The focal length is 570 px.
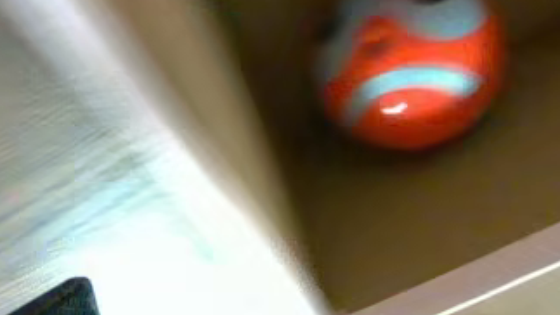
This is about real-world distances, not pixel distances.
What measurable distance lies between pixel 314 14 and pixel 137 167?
0.323 ft

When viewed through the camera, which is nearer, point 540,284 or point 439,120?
point 439,120

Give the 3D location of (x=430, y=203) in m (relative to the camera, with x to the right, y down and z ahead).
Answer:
(0.048, 0.014, 0.175)

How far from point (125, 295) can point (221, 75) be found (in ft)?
0.501

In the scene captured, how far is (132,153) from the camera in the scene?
0.241 metres

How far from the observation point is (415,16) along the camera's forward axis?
0.542 feet

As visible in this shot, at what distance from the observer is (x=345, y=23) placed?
176 millimetres

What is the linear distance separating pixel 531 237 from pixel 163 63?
4.08 inches

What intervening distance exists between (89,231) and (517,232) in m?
0.186

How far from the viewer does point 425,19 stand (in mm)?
164

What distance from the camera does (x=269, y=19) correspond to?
0.679 feet

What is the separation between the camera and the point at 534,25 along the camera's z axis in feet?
0.688

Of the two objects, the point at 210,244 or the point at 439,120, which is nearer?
the point at 439,120

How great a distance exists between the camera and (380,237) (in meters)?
0.175

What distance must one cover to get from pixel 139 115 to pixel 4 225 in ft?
0.578

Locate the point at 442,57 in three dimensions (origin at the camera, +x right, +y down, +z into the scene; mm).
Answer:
(49, -30, 164)

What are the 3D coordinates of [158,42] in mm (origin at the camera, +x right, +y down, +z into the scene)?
(-27, -26, 130)

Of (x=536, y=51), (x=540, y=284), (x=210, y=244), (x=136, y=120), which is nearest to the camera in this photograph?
(x=136, y=120)

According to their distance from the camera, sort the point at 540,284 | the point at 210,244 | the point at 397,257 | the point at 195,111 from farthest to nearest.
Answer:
the point at 540,284 → the point at 210,244 → the point at 397,257 → the point at 195,111

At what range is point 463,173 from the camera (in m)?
0.176

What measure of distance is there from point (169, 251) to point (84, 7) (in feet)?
0.609

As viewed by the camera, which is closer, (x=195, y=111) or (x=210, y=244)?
(x=195, y=111)

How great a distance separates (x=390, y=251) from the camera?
169mm
